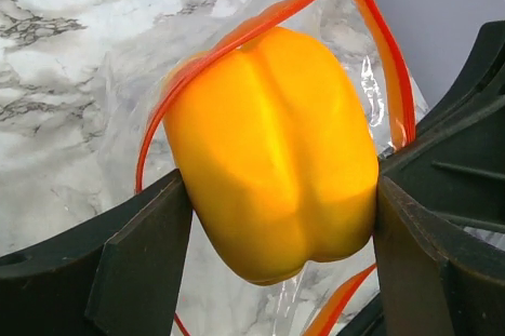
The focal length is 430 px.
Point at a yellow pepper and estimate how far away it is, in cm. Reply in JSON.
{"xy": [271, 145], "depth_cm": 12.6}
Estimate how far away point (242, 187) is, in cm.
12.3
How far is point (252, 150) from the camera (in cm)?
12.5
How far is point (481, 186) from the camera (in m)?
0.189
